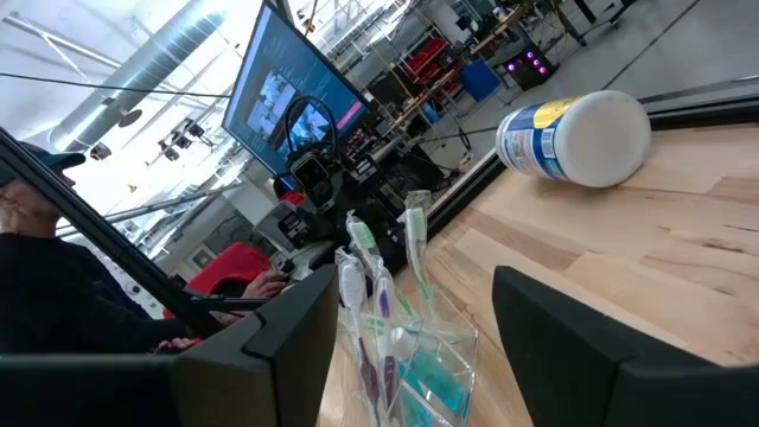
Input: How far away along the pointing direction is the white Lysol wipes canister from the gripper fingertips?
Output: 34 centimetres more.
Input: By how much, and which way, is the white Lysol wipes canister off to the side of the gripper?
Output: My estimate is 21 centimetres to the right.
